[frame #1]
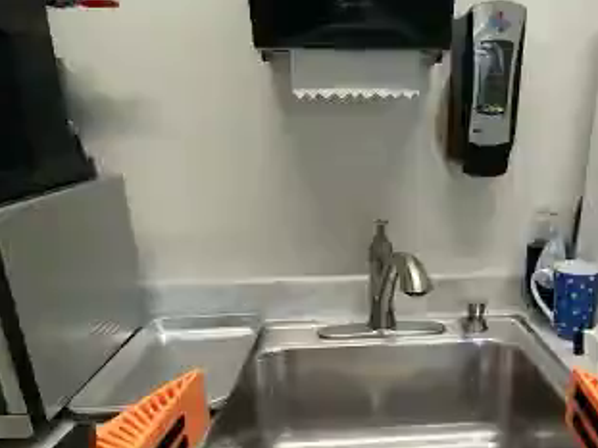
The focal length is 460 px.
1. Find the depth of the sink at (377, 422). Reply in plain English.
From the lens, the sink at (377, 422) is about 0.871 m away.
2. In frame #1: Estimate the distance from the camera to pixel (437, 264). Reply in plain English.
From the lens, pixel (437, 264) is about 0.978 m away.
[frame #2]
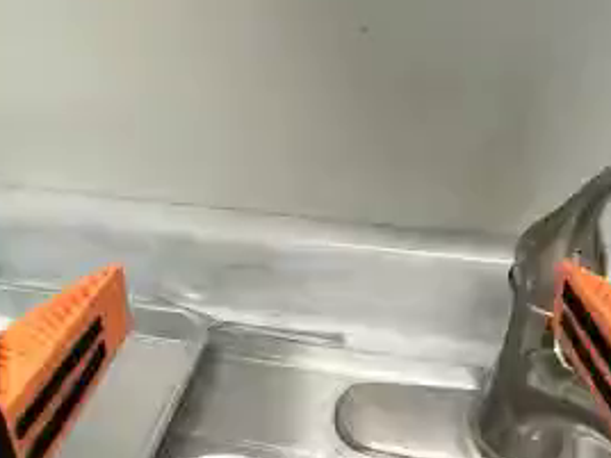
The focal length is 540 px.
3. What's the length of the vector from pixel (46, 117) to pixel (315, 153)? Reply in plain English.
As the crow flies, pixel (46, 117) to pixel (315, 153) is 0.226 m.
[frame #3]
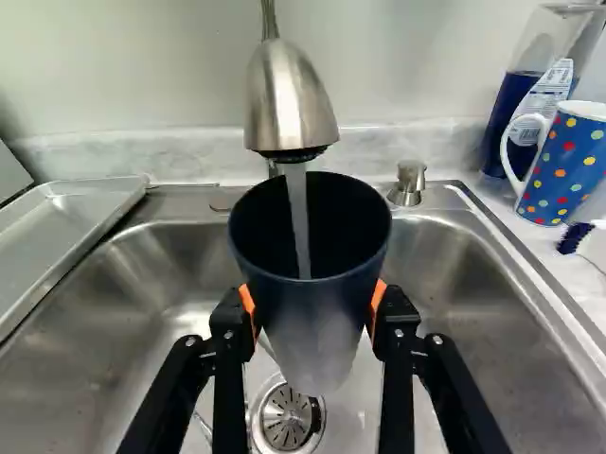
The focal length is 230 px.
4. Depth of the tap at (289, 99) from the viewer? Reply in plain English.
In this image, the depth of the tap at (289, 99) is roughly 0.112 m.
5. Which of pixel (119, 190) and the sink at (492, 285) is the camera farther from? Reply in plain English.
Out of pixel (119, 190) and the sink at (492, 285), the one further from the camera is pixel (119, 190).
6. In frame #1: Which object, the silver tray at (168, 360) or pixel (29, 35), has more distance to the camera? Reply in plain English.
Of the two, the silver tray at (168, 360) and pixel (29, 35), the farther is the silver tray at (168, 360).
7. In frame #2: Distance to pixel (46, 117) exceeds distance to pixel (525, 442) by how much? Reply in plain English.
Pixel (46, 117) is farther from the camera than pixel (525, 442) by 0.089 m.
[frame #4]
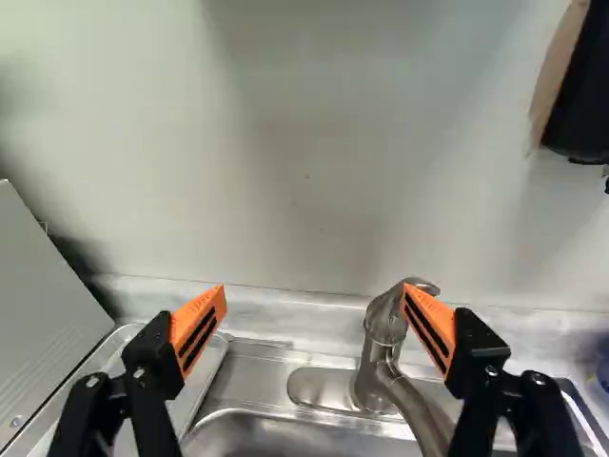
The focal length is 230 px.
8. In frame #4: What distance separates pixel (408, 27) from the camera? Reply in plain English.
The picture puts pixel (408, 27) at a depth of 0.197 m.
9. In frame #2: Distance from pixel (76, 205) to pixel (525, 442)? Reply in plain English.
distance from pixel (525, 442) to pixel (76, 205) is roughly 0.401 m
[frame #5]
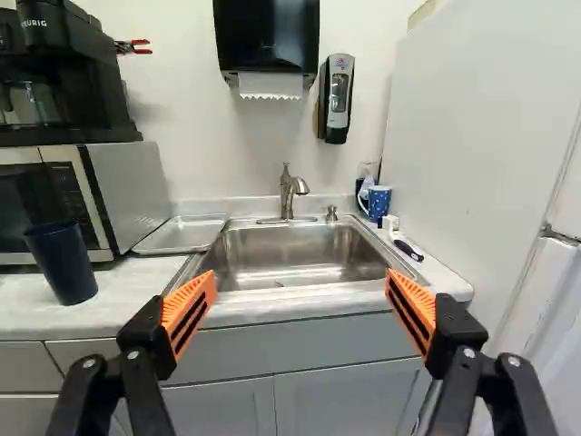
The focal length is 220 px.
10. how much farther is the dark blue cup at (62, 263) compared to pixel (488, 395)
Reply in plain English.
Behind pixel (488, 395), at a greater camera distance, sits the dark blue cup at (62, 263), by 0.320 m.
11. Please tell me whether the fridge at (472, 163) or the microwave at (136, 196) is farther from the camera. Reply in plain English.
Of the fridge at (472, 163) and the microwave at (136, 196), the camera is farther from the microwave.
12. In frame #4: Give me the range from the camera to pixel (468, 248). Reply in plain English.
From the look of it, pixel (468, 248) is 0.307 m from the camera.
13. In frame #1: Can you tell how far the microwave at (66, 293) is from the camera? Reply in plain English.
The distance from the camera to the microwave at (66, 293) comes out to 0.731 m.
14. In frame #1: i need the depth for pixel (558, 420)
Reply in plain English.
Along the camera's viewing axis, pixel (558, 420) is 0.620 m out.
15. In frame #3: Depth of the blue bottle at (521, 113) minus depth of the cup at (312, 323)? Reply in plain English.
The additional distance from the camera to the blue bottle at (521, 113), beyond the cup at (312, 323), is 0.185 m.
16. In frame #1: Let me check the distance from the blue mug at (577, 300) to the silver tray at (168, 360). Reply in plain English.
A string stretched from the blue mug at (577, 300) to the silver tray at (168, 360) would measure 0.767 m.
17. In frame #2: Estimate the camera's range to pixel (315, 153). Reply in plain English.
Looking through the camera, pixel (315, 153) is about 0.411 m away.
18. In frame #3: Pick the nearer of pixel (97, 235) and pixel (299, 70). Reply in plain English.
Of pixel (97, 235) and pixel (299, 70), the camera is closer to pixel (299, 70).
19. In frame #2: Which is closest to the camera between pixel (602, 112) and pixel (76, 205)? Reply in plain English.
Depth-wise, of pixel (602, 112) and pixel (76, 205), the nearer is pixel (602, 112).
